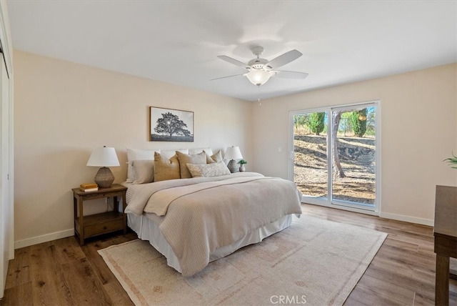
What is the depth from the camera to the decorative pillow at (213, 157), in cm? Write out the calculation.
Opposite edges: (203, 151), (224, 162)
Physical size across the line of sight ~ 44.1 cm
Apparent size = sqrt((224 - 203)**2 + (162 - 151)**2) = 24 px
Focal length ~ 210 px
Distance from the camera = focal length * physical size / apparent size = 210 * 44.1 / 24 = 385.9 cm
